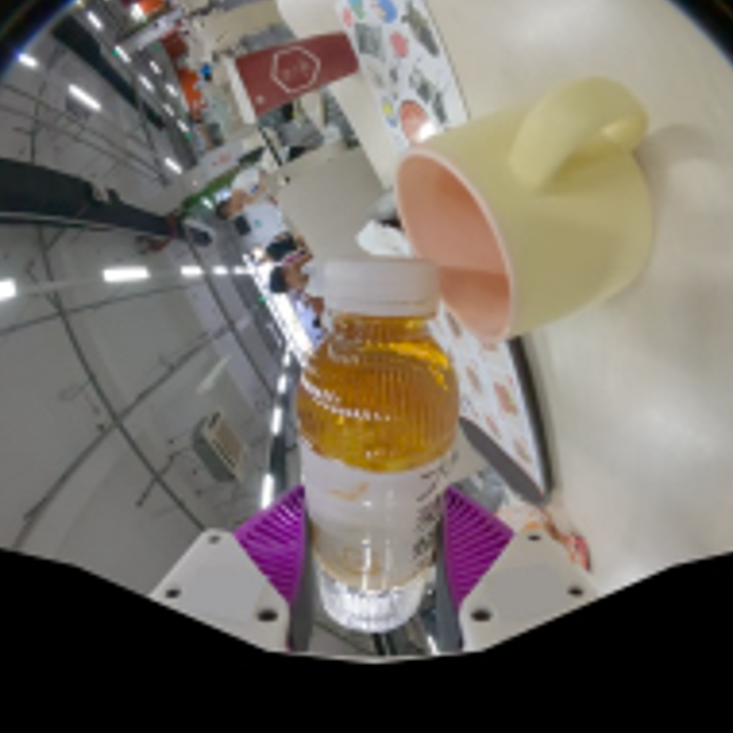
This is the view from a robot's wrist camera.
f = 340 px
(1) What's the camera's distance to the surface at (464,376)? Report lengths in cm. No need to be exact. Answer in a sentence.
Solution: In camera coordinates, the surface at (464,376) has a depth of 47 centimetres.
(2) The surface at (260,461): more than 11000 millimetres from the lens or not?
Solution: no
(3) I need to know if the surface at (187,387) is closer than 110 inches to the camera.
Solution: no
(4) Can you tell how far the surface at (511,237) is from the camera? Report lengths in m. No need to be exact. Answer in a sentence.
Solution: From the lens, the surface at (511,237) is about 0.08 metres away.
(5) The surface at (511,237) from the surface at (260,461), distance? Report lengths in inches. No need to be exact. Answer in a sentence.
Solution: A string stretched from the surface at (511,237) to the surface at (260,461) would measure 260 inches.
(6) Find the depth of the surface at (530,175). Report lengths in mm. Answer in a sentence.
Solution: From the lens, the surface at (530,175) is about 75 millimetres away.
